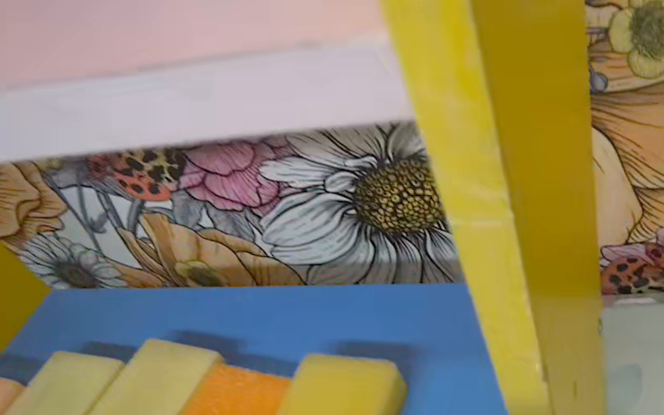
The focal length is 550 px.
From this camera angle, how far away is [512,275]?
3.80 inches

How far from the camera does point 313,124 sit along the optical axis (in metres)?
0.091

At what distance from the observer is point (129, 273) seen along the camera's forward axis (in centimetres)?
75.0

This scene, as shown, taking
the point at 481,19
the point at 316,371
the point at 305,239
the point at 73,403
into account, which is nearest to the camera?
the point at 481,19

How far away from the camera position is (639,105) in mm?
401

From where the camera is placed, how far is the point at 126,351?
1.601 ft

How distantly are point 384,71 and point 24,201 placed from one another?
2.310 feet

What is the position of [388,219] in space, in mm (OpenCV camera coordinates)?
(58, 12, 559)

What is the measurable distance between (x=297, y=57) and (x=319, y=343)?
1.123ft

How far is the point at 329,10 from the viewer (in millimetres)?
91

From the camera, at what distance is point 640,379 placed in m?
0.425

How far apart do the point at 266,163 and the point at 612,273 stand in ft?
1.157

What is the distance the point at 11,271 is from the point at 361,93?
22.07 inches

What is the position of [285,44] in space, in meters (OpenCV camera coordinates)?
(-0.005, -0.021, 0.087)

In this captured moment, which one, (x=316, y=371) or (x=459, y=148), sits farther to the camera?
(x=316, y=371)

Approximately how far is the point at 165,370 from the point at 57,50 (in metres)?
0.341

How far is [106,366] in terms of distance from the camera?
456 mm

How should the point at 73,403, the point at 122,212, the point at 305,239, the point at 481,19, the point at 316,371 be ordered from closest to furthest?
1. the point at 481,19
2. the point at 316,371
3. the point at 73,403
4. the point at 305,239
5. the point at 122,212

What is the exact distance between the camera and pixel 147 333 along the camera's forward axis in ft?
1.628

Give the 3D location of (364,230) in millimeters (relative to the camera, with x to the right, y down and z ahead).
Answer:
(36, 23, 581)

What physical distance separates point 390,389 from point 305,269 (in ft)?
1.064

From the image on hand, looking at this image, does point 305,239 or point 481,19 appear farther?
point 305,239
